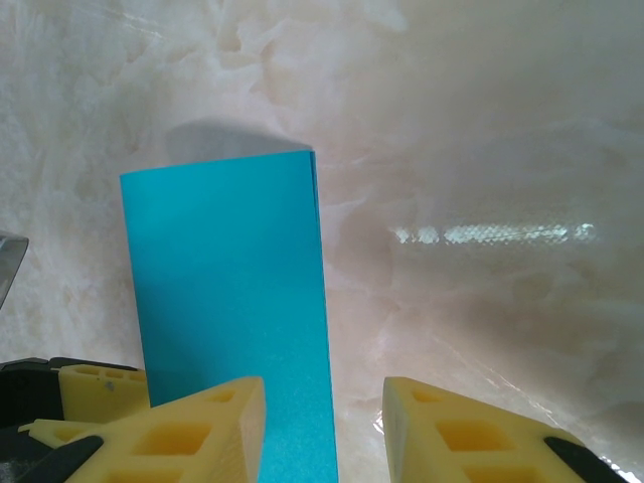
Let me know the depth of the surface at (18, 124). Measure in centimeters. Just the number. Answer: 31.0
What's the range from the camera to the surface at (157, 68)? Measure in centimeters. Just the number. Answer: 18.7
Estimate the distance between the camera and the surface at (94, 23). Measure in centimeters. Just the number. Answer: 22.0
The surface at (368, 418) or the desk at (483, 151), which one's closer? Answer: desk at (483, 151)
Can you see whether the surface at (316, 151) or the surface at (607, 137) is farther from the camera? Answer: surface at (316, 151)
